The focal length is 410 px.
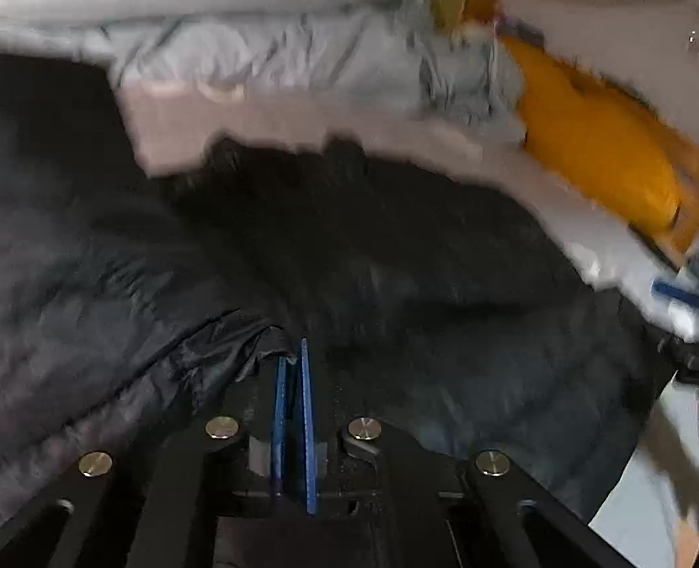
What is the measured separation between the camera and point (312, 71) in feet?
1.890

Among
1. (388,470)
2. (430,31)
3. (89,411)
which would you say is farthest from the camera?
(430,31)

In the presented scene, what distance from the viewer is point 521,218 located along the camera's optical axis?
43.7cm

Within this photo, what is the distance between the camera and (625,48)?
2.744ft

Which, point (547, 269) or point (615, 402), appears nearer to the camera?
point (615, 402)

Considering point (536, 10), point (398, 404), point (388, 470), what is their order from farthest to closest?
point (536, 10) → point (398, 404) → point (388, 470)

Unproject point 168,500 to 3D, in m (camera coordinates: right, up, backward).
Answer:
(-0.027, -0.035, -0.053)

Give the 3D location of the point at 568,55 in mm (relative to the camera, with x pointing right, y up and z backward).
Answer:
(702, 666, -992)

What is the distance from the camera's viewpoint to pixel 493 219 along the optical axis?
1.402ft

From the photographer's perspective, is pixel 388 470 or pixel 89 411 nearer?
pixel 388 470

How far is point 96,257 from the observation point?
13.3 centimetres

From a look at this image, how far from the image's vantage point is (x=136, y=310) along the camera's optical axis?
13.4 cm

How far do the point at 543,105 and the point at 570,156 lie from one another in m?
0.154

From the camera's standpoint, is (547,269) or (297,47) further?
(297,47)

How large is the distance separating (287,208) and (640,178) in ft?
2.493

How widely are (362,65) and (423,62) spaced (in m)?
0.158

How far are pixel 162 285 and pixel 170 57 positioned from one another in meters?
0.470

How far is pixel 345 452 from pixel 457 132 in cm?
78.5

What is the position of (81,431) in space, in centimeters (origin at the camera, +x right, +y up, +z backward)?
(-9.0, -5.5, -11.4)

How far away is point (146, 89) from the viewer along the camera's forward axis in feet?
1.470

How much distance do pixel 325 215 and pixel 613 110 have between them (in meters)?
0.792

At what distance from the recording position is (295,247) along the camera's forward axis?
29.4 centimetres

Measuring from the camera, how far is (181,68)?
47.1 centimetres
